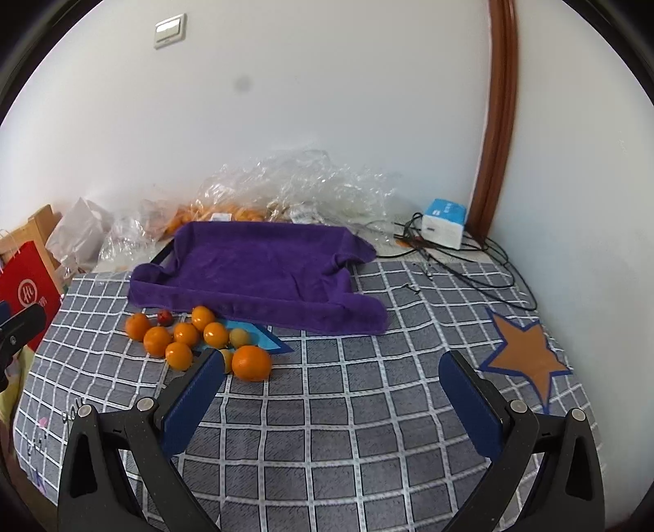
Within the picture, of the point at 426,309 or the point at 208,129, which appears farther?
the point at 208,129

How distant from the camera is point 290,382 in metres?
0.249

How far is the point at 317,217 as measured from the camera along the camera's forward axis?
0.479 meters

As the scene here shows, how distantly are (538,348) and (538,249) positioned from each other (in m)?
0.247

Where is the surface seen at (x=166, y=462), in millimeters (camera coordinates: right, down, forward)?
(-42, 46, 41)

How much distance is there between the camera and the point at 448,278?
1.322 ft

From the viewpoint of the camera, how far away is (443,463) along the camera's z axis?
172 mm

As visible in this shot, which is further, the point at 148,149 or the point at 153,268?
the point at 148,149

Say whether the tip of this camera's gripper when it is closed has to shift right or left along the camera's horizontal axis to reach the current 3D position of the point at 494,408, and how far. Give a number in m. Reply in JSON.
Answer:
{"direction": "right", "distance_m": 0.052}

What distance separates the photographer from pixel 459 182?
1.870ft

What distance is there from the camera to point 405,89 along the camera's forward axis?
0.433 m

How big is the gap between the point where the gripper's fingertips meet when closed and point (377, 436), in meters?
0.139

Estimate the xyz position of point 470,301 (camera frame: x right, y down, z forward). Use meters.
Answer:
(0.218, 0.036, 0.355)

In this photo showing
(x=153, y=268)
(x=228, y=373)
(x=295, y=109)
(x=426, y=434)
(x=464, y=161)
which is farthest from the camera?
(x=464, y=161)

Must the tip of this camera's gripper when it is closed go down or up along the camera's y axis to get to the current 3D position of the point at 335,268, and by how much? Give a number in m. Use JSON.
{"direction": "up", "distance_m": 0.052}

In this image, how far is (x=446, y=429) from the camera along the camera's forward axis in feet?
0.654

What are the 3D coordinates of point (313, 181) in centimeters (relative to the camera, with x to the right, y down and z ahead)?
(-3.8, -20.5, 50.1)

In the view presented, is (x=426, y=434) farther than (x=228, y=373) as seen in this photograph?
No

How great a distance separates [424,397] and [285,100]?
1.932 ft

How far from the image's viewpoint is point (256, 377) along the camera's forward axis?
237 millimetres

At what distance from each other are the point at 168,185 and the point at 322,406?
634 mm

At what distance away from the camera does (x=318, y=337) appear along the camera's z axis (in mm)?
300

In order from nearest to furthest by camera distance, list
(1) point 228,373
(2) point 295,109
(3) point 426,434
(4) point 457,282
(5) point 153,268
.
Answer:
(3) point 426,434, (1) point 228,373, (5) point 153,268, (4) point 457,282, (2) point 295,109

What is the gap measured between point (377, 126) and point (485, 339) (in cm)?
48.2

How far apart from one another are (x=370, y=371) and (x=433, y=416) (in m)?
0.086

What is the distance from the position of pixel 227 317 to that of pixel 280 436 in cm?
17.2

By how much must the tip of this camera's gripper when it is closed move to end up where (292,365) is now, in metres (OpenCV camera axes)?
(-0.045, 0.060, 0.139)
